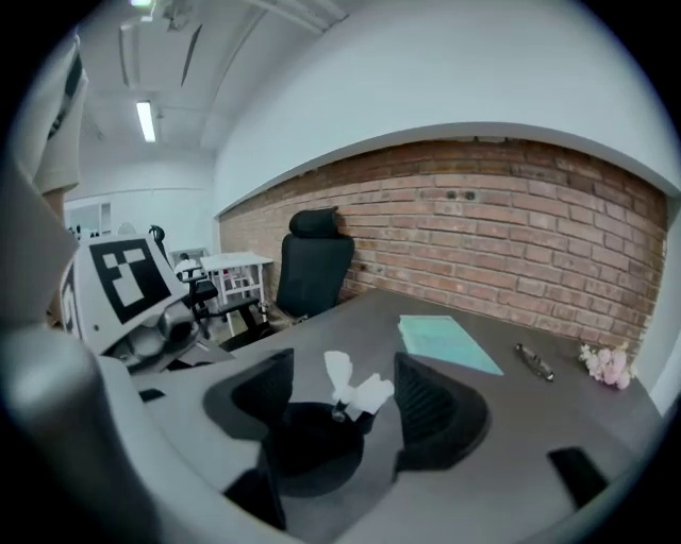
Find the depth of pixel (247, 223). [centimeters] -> 180.6
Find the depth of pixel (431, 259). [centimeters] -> 60.8
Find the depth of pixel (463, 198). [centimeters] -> 48.8
